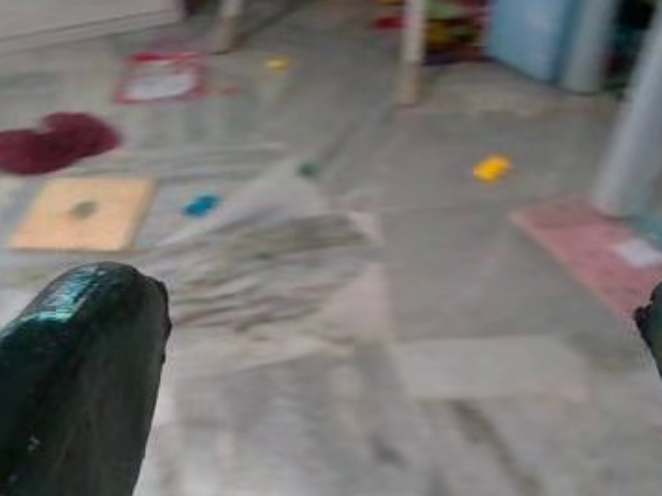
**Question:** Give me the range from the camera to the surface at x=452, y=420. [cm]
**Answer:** Roughly 98.5cm from the viewpoint.

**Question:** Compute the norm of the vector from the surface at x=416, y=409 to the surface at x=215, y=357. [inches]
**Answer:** The distance is about 11.6in.

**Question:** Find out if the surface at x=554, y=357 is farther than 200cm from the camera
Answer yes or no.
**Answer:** No

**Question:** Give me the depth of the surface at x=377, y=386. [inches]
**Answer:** The camera is 40.6in from the surface at x=377, y=386.

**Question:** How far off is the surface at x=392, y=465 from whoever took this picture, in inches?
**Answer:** 37.1in.

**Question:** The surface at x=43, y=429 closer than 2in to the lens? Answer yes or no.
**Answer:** No

